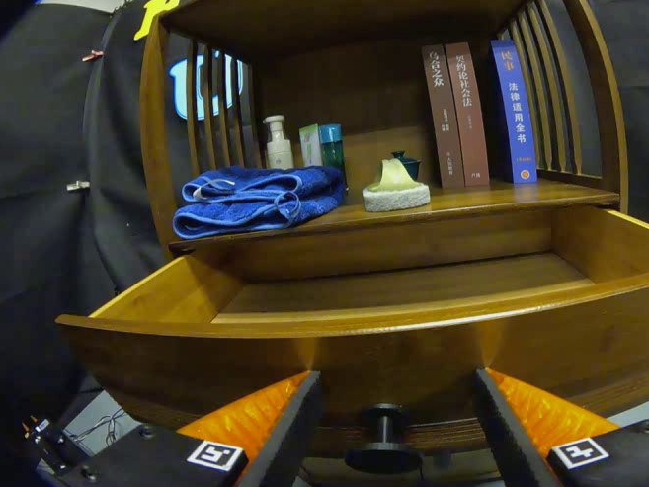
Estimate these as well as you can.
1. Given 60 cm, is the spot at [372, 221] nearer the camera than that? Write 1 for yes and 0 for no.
1
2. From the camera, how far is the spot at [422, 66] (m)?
0.541 m.
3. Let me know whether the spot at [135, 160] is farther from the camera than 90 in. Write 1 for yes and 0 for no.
0
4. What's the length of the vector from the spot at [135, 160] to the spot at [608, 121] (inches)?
53.5 in.
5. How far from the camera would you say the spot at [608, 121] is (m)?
0.212 m.
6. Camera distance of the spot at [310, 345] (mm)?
128 mm.
